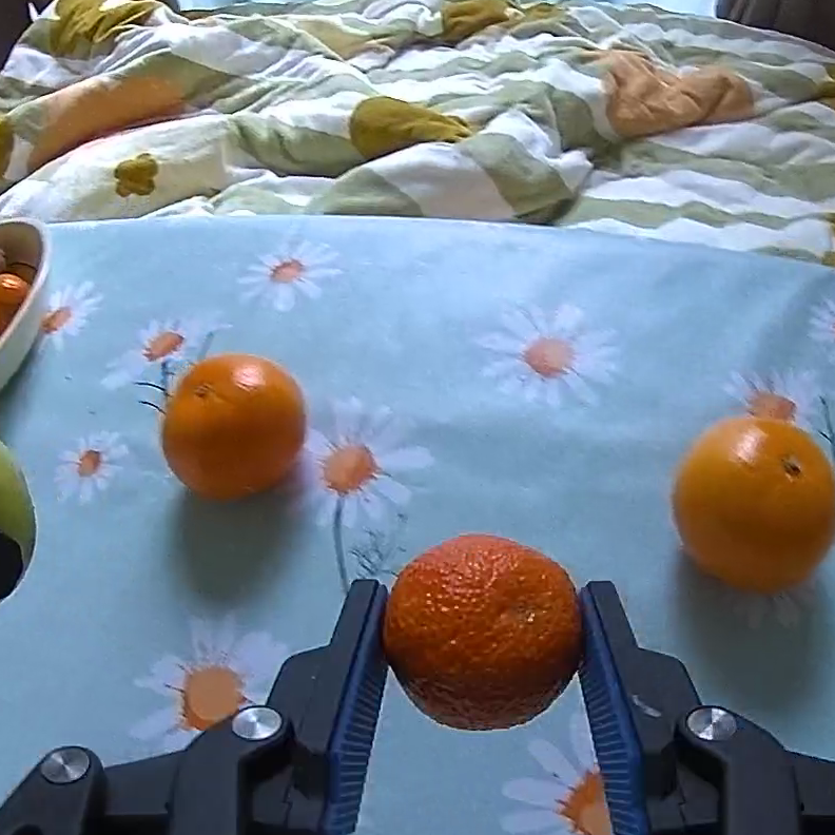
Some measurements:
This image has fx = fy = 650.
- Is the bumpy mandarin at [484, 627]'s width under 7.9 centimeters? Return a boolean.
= True
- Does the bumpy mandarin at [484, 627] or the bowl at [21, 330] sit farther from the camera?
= bowl
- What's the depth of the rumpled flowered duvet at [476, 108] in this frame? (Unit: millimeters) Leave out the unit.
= 763
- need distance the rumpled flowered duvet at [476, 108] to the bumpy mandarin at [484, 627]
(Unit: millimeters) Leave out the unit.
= 805
